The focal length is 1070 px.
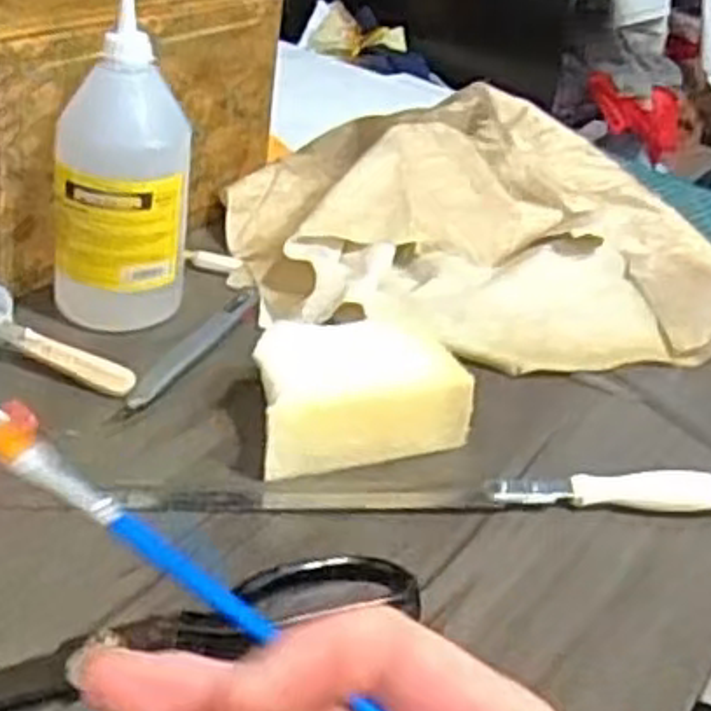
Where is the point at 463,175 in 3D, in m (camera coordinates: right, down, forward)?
(0.078, -0.133, 0.774)

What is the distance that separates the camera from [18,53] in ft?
1.878

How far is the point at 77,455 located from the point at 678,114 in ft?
4.478

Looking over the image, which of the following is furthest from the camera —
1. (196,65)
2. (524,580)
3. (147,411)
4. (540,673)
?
(196,65)

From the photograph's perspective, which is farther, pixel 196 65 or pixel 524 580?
pixel 196 65

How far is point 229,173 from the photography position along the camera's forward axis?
2.506 ft

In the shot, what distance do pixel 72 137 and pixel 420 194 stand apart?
27.1 cm

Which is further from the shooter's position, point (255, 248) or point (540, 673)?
point (255, 248)

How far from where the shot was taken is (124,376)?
22.98 inches

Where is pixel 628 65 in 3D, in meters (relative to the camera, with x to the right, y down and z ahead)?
(0.410, -0.441, 1.600)

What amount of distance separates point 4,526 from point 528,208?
44.5 cm

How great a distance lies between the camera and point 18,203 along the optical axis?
619 millimetres

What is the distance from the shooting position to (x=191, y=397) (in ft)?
1.945

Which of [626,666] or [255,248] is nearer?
[626,666]

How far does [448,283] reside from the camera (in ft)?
2.366

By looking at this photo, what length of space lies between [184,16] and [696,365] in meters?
0.390

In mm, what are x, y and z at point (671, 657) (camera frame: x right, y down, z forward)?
(130, 122, 475)

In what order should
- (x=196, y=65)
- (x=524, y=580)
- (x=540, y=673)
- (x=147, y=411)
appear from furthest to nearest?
(x=196, y=65) → (x=147, y=411) → (x=524, y=580) → (x=540, y=673)

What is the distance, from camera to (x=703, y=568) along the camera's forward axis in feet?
1.739

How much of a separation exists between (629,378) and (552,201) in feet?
0.603

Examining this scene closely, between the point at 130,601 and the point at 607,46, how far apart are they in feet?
4.264

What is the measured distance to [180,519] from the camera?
0.510 metres

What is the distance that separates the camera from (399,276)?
2.321ft
